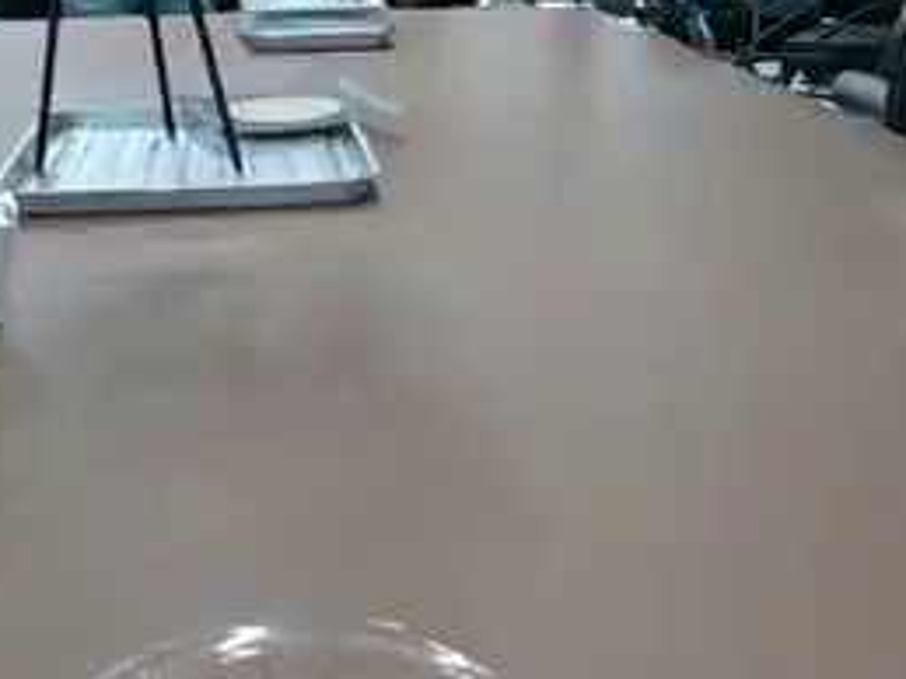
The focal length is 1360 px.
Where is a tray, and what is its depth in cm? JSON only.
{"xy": [313, 166], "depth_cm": 74.6}
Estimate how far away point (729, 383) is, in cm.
45.9
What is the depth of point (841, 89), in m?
1.029
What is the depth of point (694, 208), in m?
0.694
